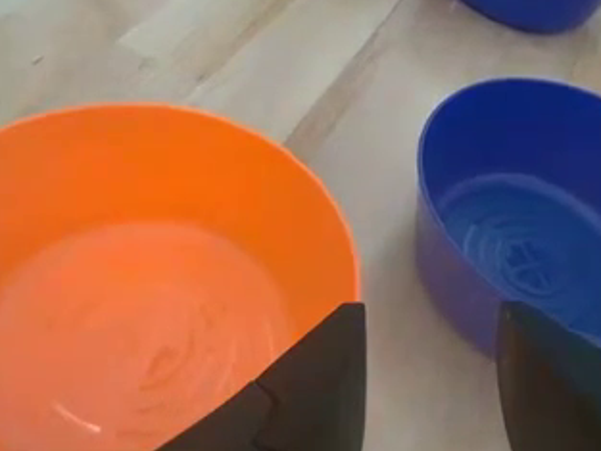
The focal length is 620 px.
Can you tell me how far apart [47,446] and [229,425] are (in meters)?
0.128

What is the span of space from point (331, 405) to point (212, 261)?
149 millimetres

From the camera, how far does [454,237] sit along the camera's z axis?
9.44 inches

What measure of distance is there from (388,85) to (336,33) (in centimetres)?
4.3

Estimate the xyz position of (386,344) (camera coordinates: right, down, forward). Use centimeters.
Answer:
(2.9, 4.0, 20.7)

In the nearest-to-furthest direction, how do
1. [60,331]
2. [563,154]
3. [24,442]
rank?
1. [24,442]
2. [60,331]
3. [563,154]

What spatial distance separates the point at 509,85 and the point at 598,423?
0.632 feet

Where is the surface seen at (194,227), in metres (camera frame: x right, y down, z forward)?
(-0.035, 0.001, 0.219)

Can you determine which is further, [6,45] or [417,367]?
[6,45]

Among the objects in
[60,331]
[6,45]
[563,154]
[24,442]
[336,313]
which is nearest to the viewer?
[336,313]

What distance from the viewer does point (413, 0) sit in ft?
1.134

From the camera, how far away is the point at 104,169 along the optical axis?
20.4 cm

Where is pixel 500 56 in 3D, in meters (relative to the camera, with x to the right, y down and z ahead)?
(0.108, -0.091, 0.324)

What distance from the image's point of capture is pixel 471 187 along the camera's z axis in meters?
0.255

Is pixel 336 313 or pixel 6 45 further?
pixel 6 45

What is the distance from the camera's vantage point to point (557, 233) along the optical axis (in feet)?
0.806

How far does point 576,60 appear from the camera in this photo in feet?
1.092

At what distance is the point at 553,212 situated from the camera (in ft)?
0.828

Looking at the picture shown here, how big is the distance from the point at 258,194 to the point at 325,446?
0.465 ft

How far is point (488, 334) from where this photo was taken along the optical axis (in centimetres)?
19.9

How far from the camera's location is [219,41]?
297 millimetres

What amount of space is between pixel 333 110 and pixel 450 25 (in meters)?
0.107

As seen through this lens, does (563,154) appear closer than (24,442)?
No
